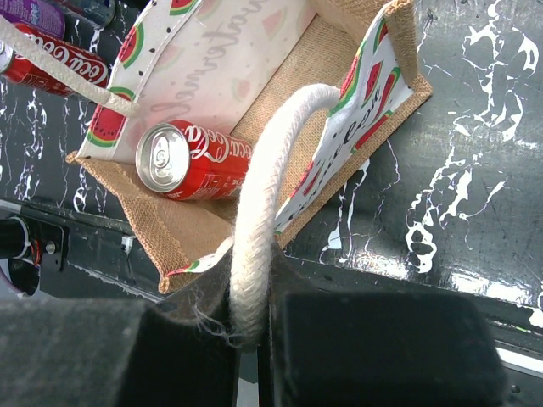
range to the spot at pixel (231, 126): 13.9 in.
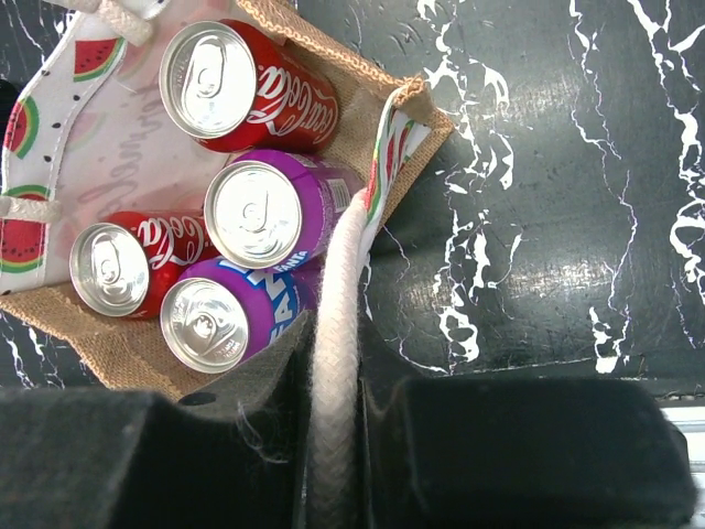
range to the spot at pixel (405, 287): 12.6 in.
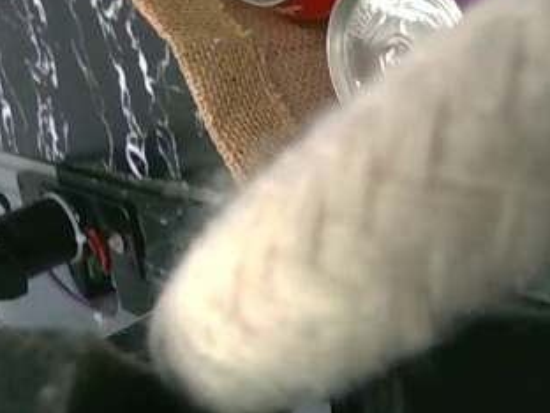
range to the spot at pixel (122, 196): 22.9 in.
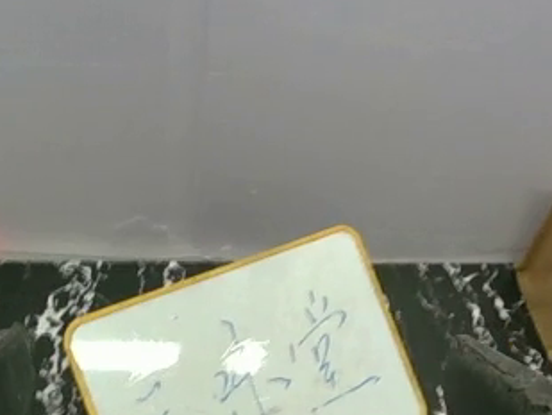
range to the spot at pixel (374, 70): 27.3 in.
